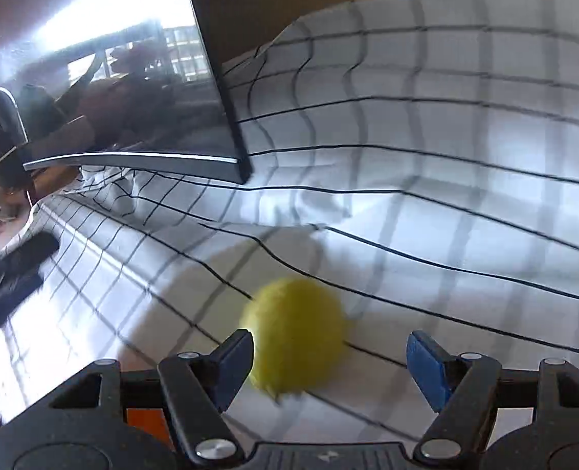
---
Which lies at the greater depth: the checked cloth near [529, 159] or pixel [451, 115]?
Pixel [451, 115]
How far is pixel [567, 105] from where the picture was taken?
Approx. 178 millimeters
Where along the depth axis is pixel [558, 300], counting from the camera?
Approx. 187 millimeters
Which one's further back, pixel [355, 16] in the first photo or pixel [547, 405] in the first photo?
Pixel [355, 16] in the first photo
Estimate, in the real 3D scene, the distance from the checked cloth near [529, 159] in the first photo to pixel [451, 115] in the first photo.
Approx. 56 millimeters
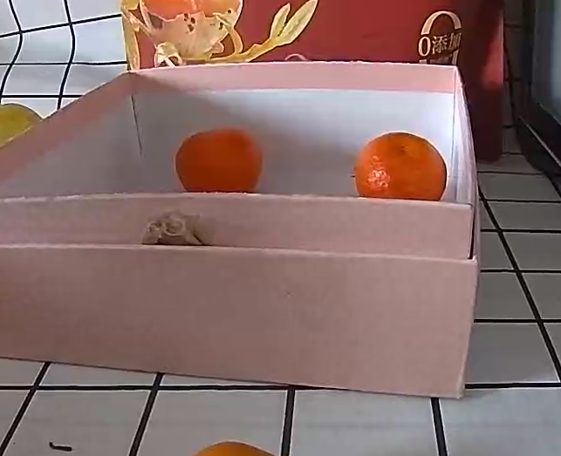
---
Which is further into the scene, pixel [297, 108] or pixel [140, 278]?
Pixel [297, 108]
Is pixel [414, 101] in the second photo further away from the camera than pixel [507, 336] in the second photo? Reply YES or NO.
YES
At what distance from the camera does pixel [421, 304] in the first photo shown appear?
Approx. 226 millimeters
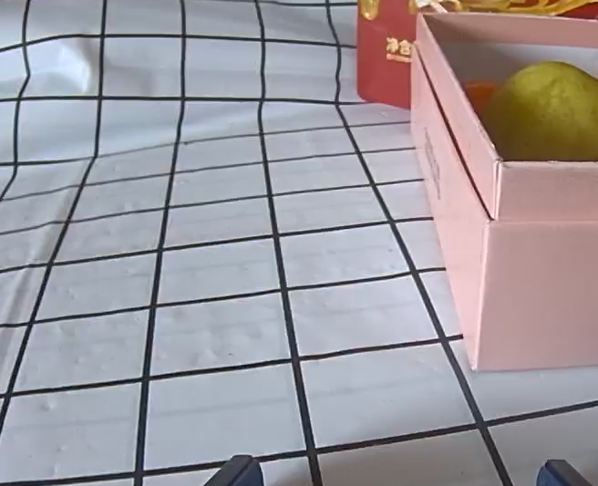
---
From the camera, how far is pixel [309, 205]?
Approx. 296 millimeters
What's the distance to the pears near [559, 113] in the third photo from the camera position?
Approx. 235 millimeters
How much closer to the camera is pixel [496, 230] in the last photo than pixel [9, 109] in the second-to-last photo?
220 millimeters
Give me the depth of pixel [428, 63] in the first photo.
Approx. 242 millimeters
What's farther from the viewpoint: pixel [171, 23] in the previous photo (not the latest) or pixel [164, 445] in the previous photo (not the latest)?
Pixel [171, 23] in the previous photo (not the latest)
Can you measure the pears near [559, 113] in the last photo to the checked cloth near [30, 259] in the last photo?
Approx. 220 millimeters
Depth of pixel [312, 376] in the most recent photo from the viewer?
Approx. 201 millimeters
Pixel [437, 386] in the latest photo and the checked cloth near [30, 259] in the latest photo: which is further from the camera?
The checked cloth near [30, 259] in the latest photo
